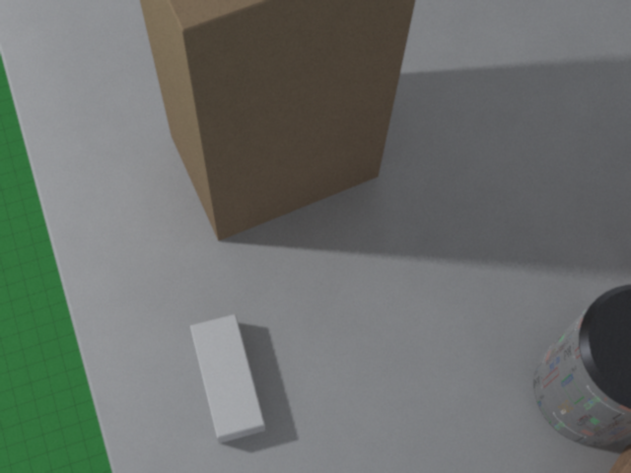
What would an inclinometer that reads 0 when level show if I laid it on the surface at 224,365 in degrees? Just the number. 0
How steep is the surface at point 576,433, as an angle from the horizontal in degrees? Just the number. 90
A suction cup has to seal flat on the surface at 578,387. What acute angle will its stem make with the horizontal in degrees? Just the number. 0
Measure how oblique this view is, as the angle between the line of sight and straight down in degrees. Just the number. 22
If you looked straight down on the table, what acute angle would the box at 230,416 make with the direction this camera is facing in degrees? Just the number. 20
